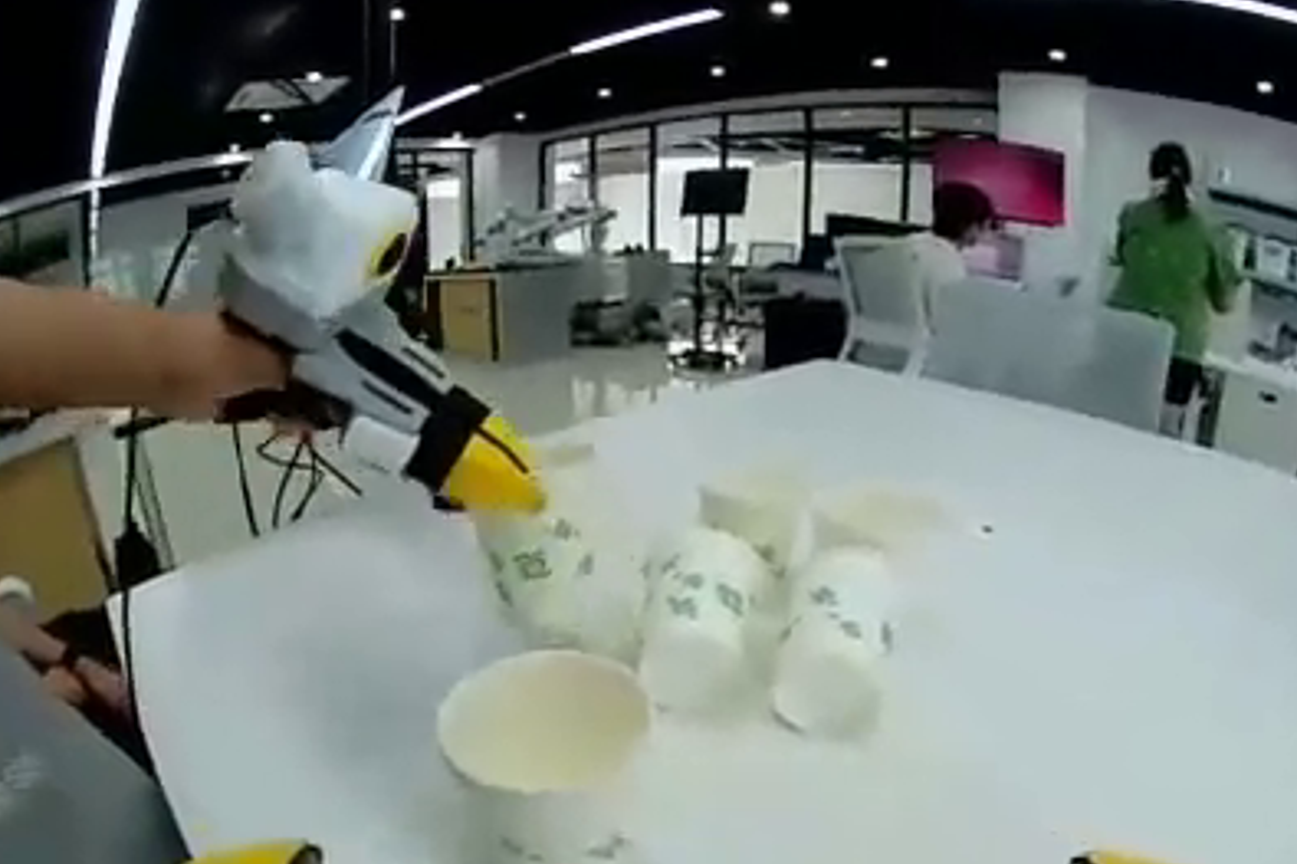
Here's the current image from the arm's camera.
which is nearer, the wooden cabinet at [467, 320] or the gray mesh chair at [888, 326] Closer: the gray mesh chair
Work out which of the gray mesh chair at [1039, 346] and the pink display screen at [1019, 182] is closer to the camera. The gray mesh chair is closer.
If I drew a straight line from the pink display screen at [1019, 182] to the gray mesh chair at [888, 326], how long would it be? I get 116.6 centimetres.
